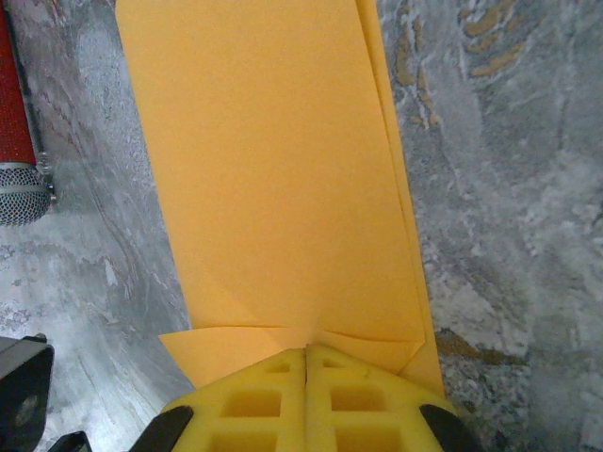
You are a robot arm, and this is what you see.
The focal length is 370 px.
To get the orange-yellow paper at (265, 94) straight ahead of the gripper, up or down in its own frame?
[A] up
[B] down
[A] up
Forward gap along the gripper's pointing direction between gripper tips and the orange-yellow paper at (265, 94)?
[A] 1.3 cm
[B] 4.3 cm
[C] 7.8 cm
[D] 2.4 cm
[D] 2.4 cm
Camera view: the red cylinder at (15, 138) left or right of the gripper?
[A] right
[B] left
[B] left
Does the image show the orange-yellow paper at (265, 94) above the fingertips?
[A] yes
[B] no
[A] yes
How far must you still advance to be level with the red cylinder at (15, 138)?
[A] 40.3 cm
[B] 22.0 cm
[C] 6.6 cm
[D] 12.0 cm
[B] 22.0 cm
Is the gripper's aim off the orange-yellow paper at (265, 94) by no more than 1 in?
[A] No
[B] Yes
[A] No
